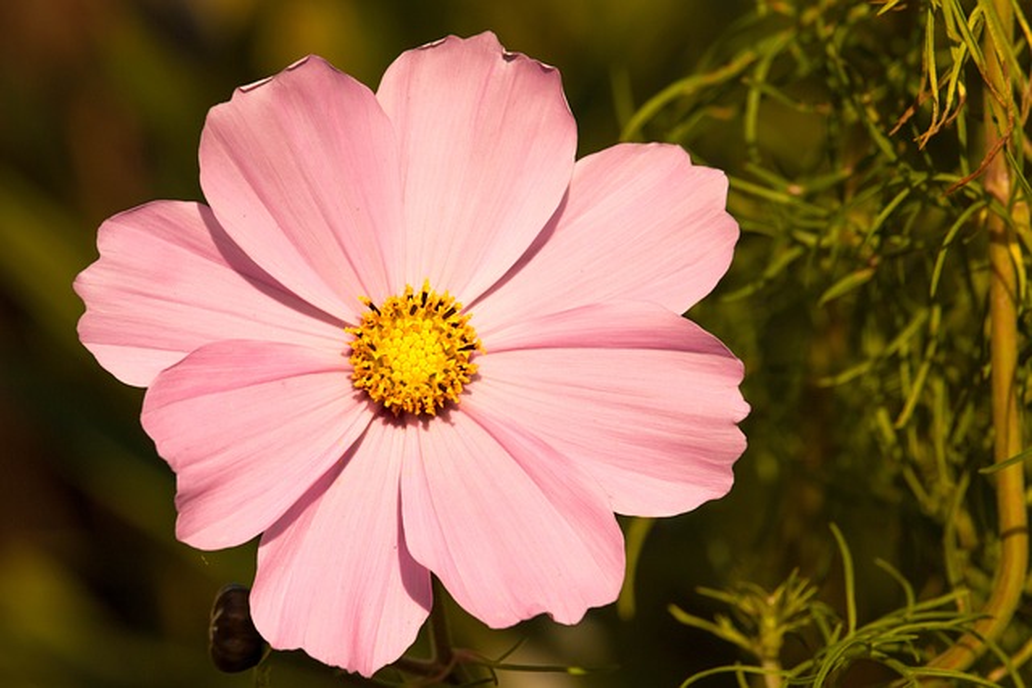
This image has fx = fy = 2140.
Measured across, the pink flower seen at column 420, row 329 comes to 75 mm.
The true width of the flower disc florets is 15 mm.
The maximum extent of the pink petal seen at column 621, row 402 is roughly 31 mm.
